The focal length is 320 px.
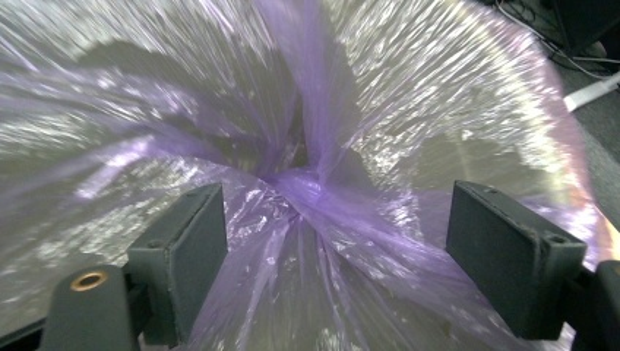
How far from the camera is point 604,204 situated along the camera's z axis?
121.0 cm

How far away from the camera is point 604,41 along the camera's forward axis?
149.3 centimetres

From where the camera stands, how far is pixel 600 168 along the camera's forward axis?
127.6 cm

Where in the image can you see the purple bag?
[307, 182]

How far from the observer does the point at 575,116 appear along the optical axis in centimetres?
137.5

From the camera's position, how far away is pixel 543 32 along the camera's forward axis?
5.047 feet

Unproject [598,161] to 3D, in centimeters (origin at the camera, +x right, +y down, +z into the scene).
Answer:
(118.5, -5.7, 129.2)

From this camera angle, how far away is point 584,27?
4.317 feet

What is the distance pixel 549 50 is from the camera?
4.938 ft

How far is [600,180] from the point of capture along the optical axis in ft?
4.110
